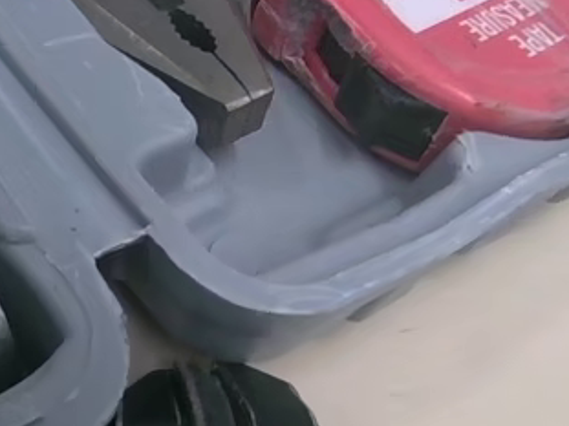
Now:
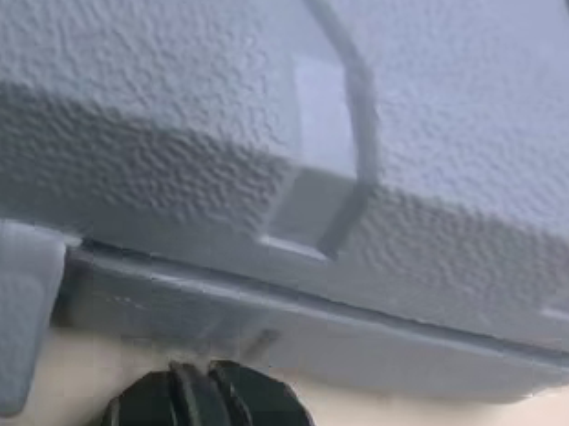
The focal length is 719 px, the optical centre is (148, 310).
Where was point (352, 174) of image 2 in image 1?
moved
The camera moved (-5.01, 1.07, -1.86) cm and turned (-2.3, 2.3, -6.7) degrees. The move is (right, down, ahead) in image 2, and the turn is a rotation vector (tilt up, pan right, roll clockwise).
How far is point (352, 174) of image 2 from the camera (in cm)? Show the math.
Same point in image 1: it moved, so can't triangulate
Depth ≈ 6.4 cm
